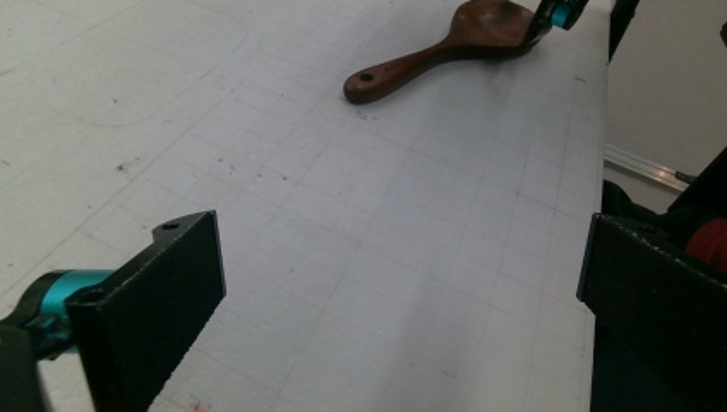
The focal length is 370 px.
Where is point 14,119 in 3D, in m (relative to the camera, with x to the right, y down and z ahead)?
(-0.203, -0.050, 0.215)

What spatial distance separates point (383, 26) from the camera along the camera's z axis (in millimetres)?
327

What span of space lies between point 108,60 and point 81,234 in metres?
0.143

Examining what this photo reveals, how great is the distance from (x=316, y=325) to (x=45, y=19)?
12.02 inches

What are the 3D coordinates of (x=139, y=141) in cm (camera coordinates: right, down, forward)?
(-13.1, -3.8, 21.6)

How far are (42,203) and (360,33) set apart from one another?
25.1 cm

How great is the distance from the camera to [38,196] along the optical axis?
18.7 centimetres

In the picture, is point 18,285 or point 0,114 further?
point 0,114

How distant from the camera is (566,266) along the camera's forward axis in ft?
0.661

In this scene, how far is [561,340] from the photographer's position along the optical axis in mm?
176

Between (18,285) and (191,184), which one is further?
(191,184)

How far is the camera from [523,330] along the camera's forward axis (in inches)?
6.96

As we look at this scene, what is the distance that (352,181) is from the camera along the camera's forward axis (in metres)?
0.218

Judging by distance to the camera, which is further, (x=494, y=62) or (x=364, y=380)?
(x=494, y=62)

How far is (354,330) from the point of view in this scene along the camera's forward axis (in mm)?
167

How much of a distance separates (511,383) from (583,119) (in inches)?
8.46

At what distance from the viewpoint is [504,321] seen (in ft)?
0.585
